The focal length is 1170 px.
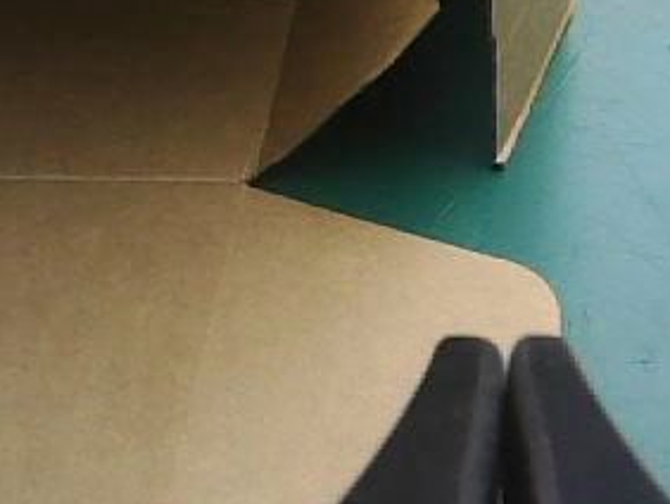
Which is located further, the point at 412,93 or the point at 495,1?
the point at 412,93

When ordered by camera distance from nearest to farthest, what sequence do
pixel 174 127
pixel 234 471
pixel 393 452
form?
pixel 393 452 → pixel 234 471 → pixel 174 127

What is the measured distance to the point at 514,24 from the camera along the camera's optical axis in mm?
341

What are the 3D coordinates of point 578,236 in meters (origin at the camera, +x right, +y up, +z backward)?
(0.073, 0.004, -0.350)

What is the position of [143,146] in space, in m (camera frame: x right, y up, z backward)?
(-0.060, 0.034, -0.380)

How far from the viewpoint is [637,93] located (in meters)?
0.391

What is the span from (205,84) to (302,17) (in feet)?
0.137

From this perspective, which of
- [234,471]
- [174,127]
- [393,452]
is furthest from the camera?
[174,127]

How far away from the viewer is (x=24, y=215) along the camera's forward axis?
363 millimetres

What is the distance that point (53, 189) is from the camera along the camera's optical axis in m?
0.370

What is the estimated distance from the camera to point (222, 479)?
30.4cm

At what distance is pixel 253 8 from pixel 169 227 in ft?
0.342

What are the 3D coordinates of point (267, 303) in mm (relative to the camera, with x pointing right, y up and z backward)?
(-18, -14, -337)

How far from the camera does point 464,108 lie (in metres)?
0.388

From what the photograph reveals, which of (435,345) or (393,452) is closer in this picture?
(393,452)

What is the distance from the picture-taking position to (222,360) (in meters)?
0.326

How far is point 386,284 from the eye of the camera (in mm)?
340

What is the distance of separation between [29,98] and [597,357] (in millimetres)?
202

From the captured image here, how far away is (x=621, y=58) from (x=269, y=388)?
0.581 ft

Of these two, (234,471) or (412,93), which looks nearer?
(234,471)

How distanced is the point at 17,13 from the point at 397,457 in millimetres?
364

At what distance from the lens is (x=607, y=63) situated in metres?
0.402

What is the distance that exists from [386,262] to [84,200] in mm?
93
